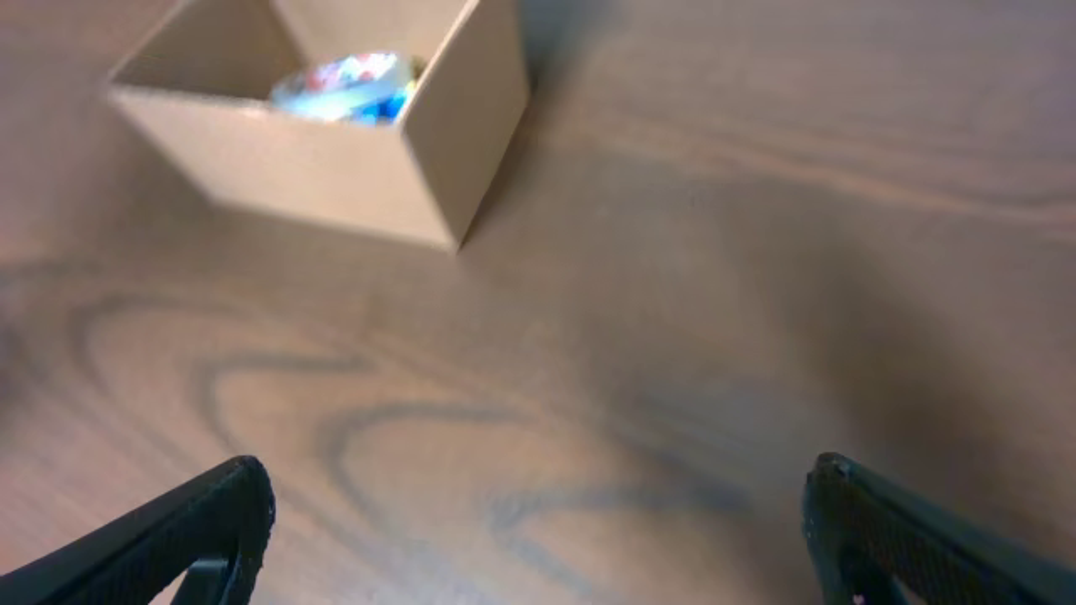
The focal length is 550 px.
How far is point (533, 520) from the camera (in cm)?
24.6
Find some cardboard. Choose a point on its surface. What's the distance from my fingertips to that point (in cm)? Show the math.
Where the fingertips would meet: at (531, 500), depth ≈ 9.5 cm
Cardboard: at (394, 178), depth ≈ 28.3 cm
Forward = object depth - fingertip depth = 28.3 - 9.5 = 18.8 cm
Right of the fingertips ≈ -7.2 cm
Down from the fingertips ≈ -9.8 cm
Distance = √(forward² + right² + down²) = √(18.8² + (-7.2)² + (-9.8)²) = 22.4 cm
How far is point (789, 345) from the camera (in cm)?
26.8
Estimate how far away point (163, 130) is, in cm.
31.5
